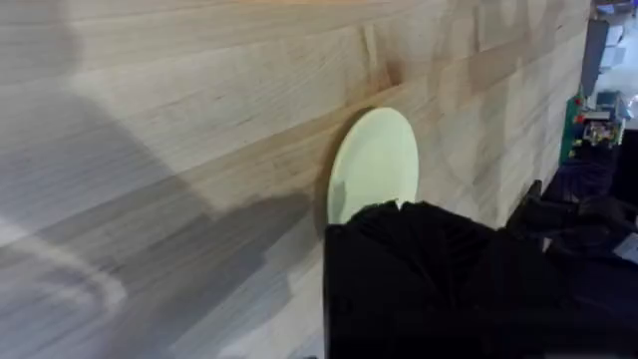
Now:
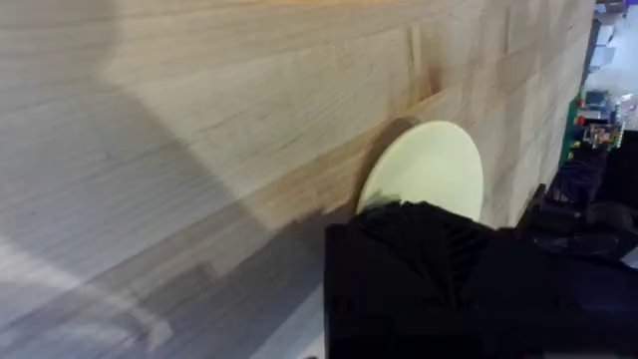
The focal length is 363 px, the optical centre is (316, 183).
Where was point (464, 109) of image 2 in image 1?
[430, 101]
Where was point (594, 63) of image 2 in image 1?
[604, 63]
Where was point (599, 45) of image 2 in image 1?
[609, 45]
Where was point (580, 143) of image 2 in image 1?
[581, 141]
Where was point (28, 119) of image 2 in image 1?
[24, 89]
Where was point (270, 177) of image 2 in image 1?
[227, 148]
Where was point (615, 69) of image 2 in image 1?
[626, 69]
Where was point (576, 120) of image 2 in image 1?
[576, 118]
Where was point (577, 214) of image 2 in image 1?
[571, 209]
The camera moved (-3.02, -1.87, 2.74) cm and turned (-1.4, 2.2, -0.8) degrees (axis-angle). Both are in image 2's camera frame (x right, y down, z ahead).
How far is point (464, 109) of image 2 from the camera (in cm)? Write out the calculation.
In image 1: (430, 101)
Lens distortion: small
With the camera's turn undone = (430, 101) rotated by (1.4, -2.2, 0.8) degrees = (417, 94)
Disparity in x = 417 − 464 = -47 px
Pixels from centre = 417 − 316 = 101 px
Depth = (focal length × move right − pixels from centre × move ahead) ÷ disparity = (363 × (-3.02) − 101 × 2.74) ÷ (-47) = (-1096.26 − 276.74) ÷ (-47) = -1373 ÷ (-47) = 29.2 cm
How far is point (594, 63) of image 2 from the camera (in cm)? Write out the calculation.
In image 1: (604, 63)
Lens distortion: small
With the camera's turn undone = (604, 63) rotated by (1.4, -2.2, 0.8) degrees = (586, 61)
Disparity in x = 586 − 594 = -8 px, too small to triangulate
Estimated depth ≈ 209.0 cm
